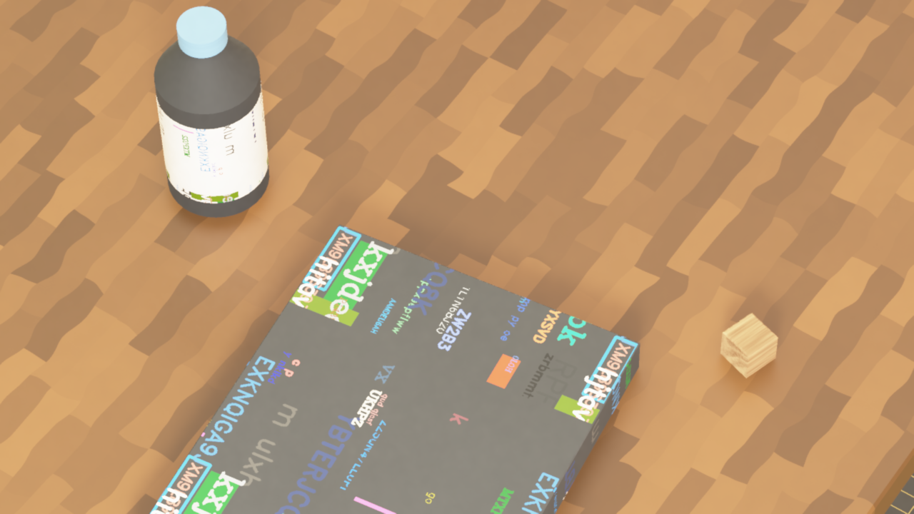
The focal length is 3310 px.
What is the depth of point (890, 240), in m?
2.08
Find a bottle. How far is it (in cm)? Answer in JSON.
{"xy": [211, 118], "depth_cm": 201.6}
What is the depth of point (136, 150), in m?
2.13
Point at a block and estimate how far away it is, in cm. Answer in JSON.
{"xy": [749, 345], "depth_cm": 200.0}
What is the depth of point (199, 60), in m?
2.00
